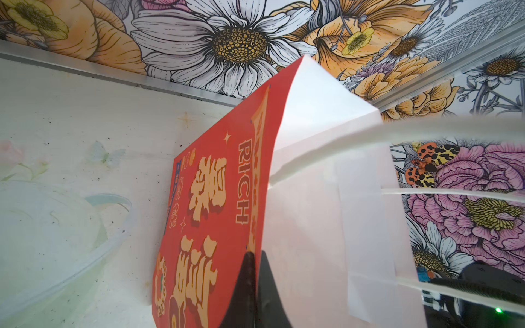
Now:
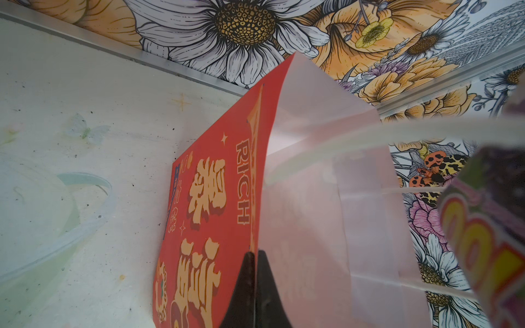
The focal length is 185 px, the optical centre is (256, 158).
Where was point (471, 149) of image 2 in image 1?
[459, 138]
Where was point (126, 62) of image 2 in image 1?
[134, 89]
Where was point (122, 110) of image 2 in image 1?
[134, 133]
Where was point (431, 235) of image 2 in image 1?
[429, 223]
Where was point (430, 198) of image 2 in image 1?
[425, 187]
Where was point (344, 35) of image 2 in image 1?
[330, 46]
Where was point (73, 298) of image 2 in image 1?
[107, 305]
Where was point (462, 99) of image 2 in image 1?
[447, 91]
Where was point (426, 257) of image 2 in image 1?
[426, 244]
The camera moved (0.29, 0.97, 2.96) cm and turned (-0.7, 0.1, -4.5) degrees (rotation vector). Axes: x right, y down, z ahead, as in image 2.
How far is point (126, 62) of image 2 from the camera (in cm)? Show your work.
In image 1: (134, 89)
Lens distortion: small, but non-square pixels can throw off triangulation
Estimated depth ≈ 30.8 cm
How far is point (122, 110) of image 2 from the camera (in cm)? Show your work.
In image 1: (134, 133)
Lens distortion: small
Corrected for the turn = (134, 133) rotated by (0.7, -0.1, 4.5) degrees = (136, 121)
Shift in x = 136 − 122 = 14 px
Pixels from centre = 136 − 256 = -120 px
Depth = (focal length × move right − pixels from centre × move ahead) ÷ shift = (185 × 0.29 − (-120) × 2.96) ÷ 14 = (53.65 − (-355.2)) ÷ 14 = 408.85 ÷ 14 = 29.2 cm
